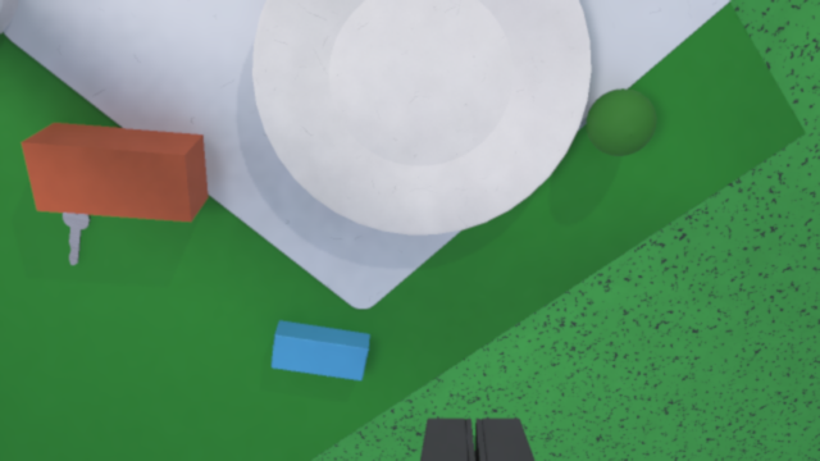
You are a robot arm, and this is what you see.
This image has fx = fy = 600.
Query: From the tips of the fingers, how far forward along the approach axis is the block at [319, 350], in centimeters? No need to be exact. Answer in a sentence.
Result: Along where the gripper points, the separation between its tips and the block at [319, 350] is 28 centimeters.
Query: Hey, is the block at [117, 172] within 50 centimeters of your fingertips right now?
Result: yes
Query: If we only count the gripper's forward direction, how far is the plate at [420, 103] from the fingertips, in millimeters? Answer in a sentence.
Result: Along where the gripper points, the separation between its tips and the plate at [420, 103] is 292 millimeters.
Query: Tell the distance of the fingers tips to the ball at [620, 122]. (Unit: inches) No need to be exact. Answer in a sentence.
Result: From the end effector fingertips to the ball at [620, 122] it is 11 inches.
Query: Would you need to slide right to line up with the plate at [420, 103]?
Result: no
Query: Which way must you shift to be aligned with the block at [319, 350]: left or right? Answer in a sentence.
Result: For alignment with the block at [319, 350], the direction of travel is left.
